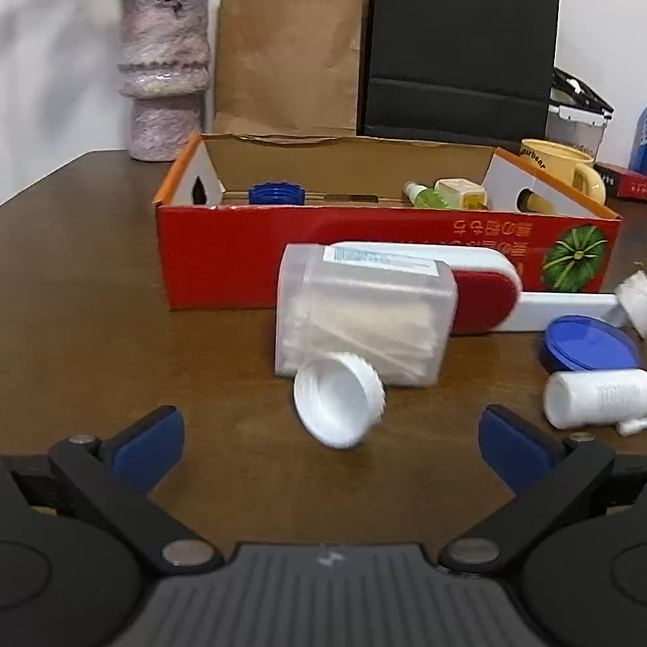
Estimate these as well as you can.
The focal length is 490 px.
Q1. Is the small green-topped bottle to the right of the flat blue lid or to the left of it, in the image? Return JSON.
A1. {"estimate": "left"}

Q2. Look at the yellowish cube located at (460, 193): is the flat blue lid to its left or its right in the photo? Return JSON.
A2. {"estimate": "right"}

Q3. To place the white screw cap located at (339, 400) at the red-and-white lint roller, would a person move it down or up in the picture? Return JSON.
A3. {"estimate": "up"}

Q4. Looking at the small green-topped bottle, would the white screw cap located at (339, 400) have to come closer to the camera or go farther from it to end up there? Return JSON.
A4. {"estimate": "farther"}

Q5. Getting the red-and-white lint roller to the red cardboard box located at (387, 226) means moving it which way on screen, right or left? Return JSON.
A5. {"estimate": "left"}

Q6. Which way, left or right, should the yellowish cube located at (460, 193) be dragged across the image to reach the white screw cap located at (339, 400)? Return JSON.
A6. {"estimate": "left"}

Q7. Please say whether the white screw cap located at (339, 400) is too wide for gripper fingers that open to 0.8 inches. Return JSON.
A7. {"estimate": true}

